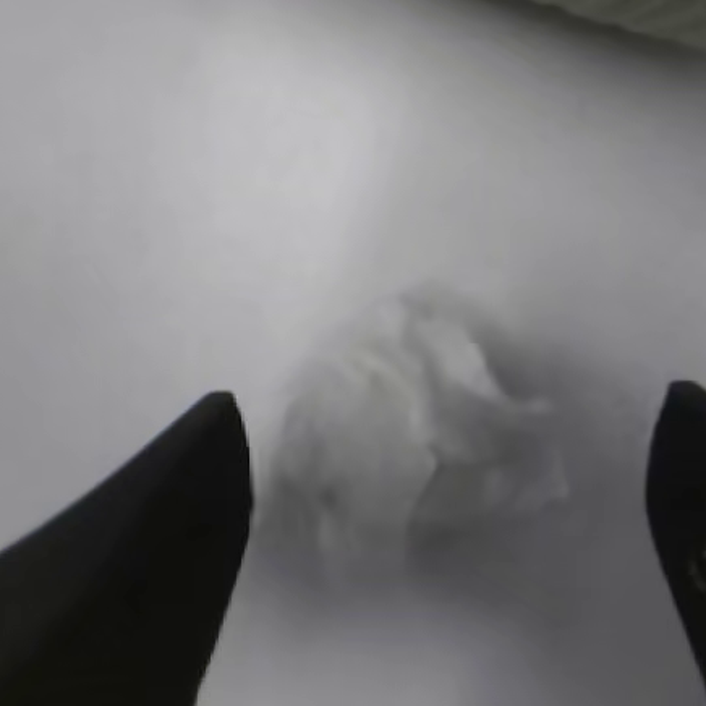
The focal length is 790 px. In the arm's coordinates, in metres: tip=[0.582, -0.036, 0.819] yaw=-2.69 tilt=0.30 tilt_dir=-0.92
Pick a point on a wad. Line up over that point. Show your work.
Wad: at (420, 423)
Spot straight below the gripper: (462, 376)
Error right in the picture ≈ -0.009 m
Error up in the picture ≈ -0.010 m
Picture right, in the arm's axes = (cos(yaw), sin(yaw)) = (cos(-2.69), sin(-2.69)) = (-0.900, -0.436)
Picture up, in the arm's axes = (-sin(yaw), cos(yaw)) = (0.436, -0.900)
Move = error right × picture right + error up × picture up = -0.009 × (-0.900, -0.436) + (-0.010) × (0.436, -0.900) = (0.004, 0.013) m
New position = tip + move = (0.582, -0.036) + (0.004, 0.013) = (0.586, -0.023) m
Distance to move = √(0.004² + 0.013²) = 0.014 m
Lined up already (within 0.02 m)? 0.014 < 0.02, so yes
